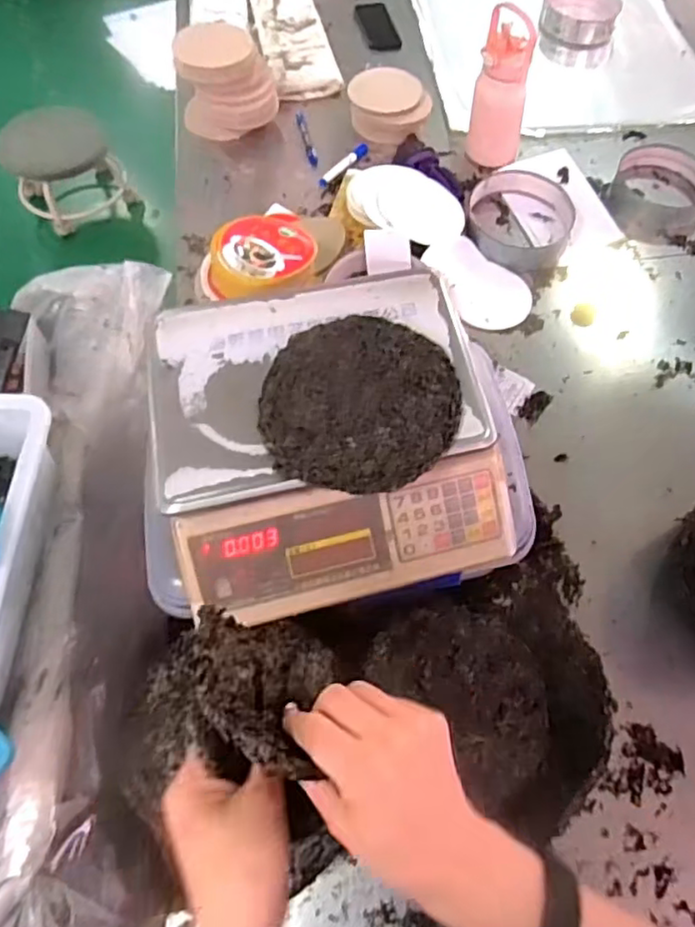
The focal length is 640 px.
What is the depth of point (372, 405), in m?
0.62
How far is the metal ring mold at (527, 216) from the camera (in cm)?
113.3
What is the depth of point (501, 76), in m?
1.09
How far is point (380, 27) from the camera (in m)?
1.45
